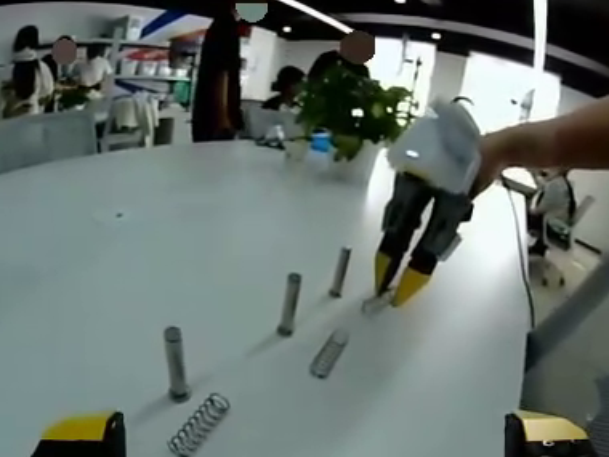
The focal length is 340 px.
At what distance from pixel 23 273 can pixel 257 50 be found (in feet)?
18.293

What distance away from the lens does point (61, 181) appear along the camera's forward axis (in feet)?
2.113

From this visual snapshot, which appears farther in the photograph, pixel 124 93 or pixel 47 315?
pixel 124 93

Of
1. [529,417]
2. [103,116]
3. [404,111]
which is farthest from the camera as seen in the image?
[103,116]

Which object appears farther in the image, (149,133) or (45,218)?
(149,133)

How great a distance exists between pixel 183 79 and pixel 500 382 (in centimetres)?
455.2

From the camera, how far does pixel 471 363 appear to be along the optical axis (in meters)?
0.284

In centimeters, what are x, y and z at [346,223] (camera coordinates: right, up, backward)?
(7.6, 0.9, -60.6)

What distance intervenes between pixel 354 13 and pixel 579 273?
4297 mm

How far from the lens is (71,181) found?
645 mm

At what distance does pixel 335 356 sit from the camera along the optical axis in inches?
10.70

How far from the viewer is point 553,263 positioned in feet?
9.508

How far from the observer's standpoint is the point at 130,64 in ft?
12.591

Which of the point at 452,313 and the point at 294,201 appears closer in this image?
the point at 452,313

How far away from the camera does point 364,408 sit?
0.222m

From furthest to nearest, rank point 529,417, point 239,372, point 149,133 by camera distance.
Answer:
point 149,133
point 239,372
point 529,417

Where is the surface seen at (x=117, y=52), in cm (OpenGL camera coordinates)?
(-246.4, 246.1, -361.5)

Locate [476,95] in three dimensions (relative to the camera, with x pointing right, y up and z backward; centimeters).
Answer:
(217.0, 175.6, -369.5)

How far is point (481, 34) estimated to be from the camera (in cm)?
329.2

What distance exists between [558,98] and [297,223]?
4401 millimetres

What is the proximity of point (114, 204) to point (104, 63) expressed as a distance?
4179 millimetres

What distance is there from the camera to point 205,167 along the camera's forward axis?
2.886 ft

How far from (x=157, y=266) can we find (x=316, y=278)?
7.43 inches
